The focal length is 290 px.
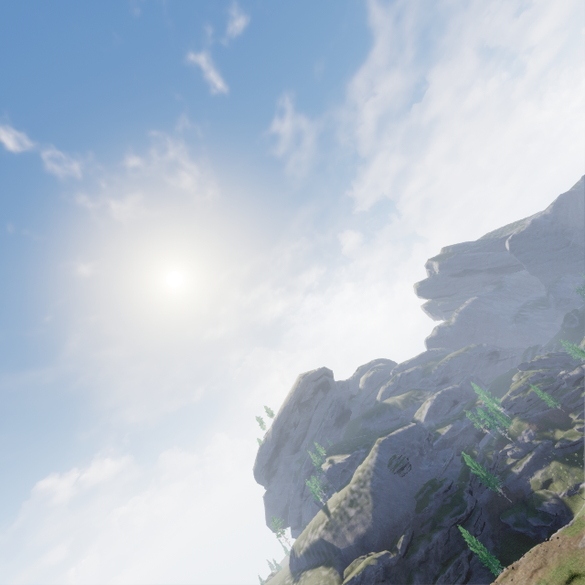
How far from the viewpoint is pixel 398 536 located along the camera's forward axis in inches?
3108

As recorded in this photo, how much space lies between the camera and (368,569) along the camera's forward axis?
70.0 metres

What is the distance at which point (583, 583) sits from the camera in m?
31.7

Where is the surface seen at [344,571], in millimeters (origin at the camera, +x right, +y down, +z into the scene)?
(13342, 72139, 75562)

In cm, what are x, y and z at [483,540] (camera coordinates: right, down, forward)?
(5054, 6581, 7756)

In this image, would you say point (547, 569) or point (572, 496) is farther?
point (572, 496)

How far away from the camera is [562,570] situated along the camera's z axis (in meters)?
34.1

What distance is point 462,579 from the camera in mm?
68500

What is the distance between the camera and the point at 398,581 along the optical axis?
2776 inches

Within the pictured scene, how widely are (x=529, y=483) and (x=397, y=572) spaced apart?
43349 mm

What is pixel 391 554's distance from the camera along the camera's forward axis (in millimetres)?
74188

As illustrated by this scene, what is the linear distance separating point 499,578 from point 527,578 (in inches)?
184

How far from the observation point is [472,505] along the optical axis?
3071 inches

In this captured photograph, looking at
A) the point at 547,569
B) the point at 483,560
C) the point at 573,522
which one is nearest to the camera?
the point at 547,569

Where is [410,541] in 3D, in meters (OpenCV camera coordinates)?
(31.26, 65.78, 77.25)

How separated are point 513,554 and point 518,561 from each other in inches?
1859

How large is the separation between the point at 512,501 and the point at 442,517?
64.6 feet

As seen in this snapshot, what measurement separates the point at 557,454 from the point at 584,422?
11.3 meters

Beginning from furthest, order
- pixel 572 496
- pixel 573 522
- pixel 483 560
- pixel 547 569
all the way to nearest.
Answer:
1. pixel 572 496
2. pixel 483 560
3. pixel 573 522
4. pixel 547 569

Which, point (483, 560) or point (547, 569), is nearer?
point (547, 569)

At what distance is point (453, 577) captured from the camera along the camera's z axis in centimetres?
6900

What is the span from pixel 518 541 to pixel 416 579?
27428mm
